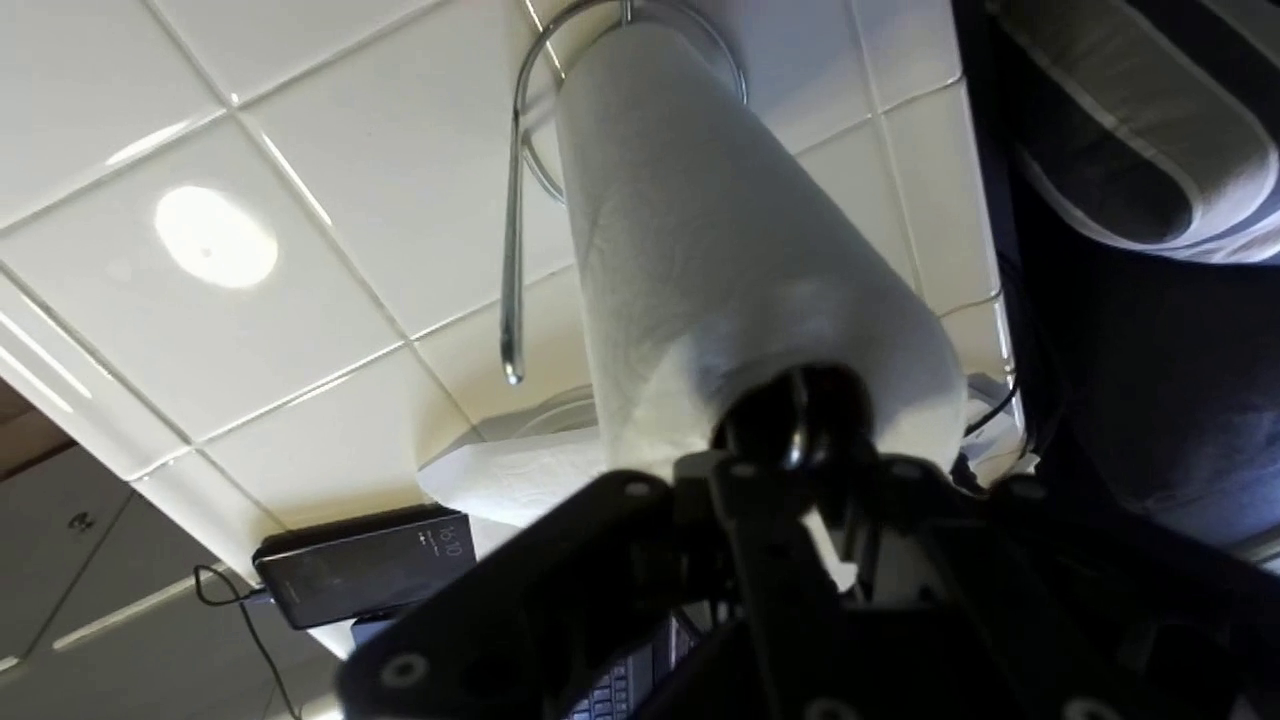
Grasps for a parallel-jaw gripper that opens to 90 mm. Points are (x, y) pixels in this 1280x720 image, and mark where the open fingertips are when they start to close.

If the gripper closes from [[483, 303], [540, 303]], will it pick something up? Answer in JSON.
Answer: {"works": true}

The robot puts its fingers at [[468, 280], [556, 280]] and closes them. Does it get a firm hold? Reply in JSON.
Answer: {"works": true}

